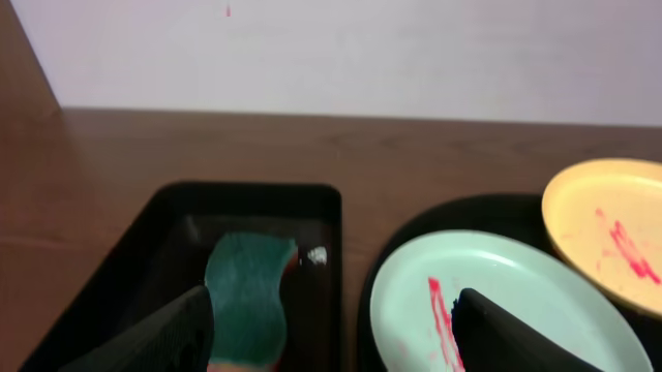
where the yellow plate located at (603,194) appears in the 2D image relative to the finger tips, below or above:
above
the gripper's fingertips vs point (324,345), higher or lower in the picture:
higher
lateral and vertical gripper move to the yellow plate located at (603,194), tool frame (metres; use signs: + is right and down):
(0.28, 0.09)
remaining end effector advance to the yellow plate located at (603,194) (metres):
0.24
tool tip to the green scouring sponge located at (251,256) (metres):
0.19
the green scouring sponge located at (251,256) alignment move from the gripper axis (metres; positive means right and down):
(-0.07, 0.10)
